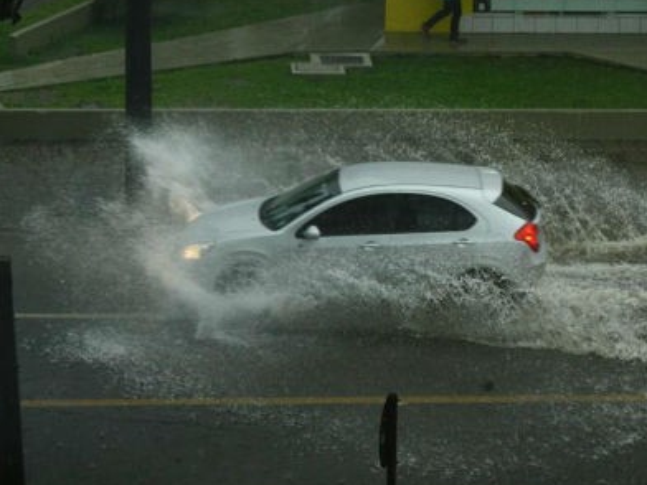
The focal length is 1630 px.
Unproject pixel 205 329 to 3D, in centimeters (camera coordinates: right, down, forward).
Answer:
(-108, 80, 1505)

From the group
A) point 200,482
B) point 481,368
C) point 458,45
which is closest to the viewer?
point 200,482

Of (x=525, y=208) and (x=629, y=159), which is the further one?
(x=629, y=159)

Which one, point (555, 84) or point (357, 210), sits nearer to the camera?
point (357, 210)

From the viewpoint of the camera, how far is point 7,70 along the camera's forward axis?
82.8 ft

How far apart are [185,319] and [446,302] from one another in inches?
96.4

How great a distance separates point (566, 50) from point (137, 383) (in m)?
14.2

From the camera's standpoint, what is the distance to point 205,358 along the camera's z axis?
1428 centimetres

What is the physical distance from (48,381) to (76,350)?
0.82 meters

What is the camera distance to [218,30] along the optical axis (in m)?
28.1

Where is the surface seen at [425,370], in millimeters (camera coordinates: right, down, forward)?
(874, 1101, 13999)

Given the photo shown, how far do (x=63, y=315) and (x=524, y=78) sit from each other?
429 inches

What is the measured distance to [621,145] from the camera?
2180 centimetres

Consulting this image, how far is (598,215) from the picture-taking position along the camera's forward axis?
18.9 meters

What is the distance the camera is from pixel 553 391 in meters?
13.4

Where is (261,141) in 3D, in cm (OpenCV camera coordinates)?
(-81, -134, 2155)

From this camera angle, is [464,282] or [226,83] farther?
[226,83]

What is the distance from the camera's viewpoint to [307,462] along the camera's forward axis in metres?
12.1

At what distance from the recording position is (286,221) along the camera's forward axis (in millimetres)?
15468

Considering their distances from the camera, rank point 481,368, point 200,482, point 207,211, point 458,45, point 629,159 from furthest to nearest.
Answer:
point 458,45 > point 629,159 > point 207,211 > point 481,368 > point 200,482

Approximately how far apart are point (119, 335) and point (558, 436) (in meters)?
4.42

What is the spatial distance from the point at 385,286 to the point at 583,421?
290cm

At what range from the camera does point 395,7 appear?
27.4m
